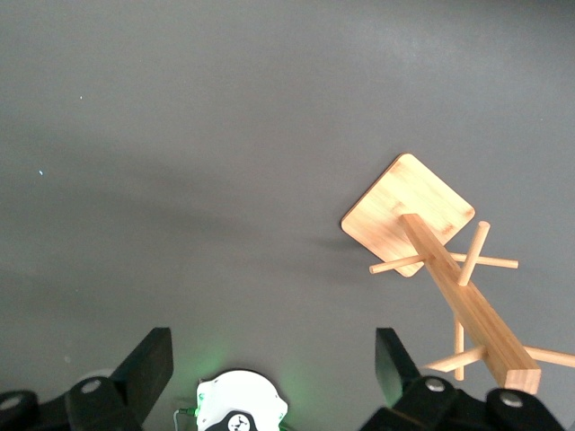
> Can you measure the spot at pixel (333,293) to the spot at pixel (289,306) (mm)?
85 millimetres.
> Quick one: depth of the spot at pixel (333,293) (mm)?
622 millimetres.
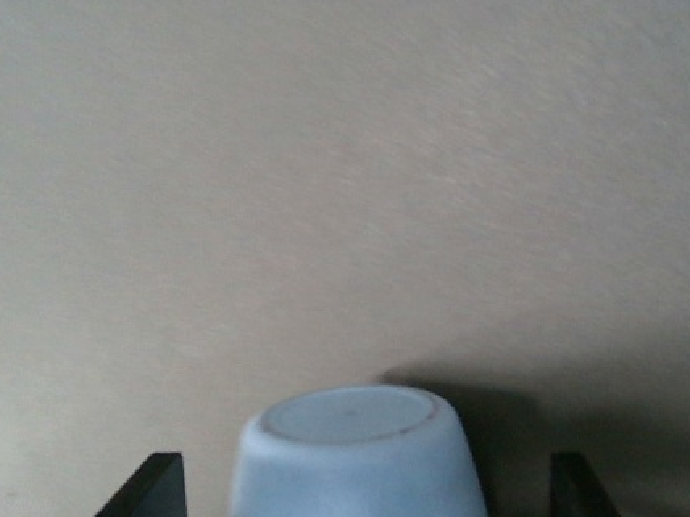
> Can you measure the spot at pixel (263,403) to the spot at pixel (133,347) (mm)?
73 millimetres.
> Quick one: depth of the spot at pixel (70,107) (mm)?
254 millimetres.
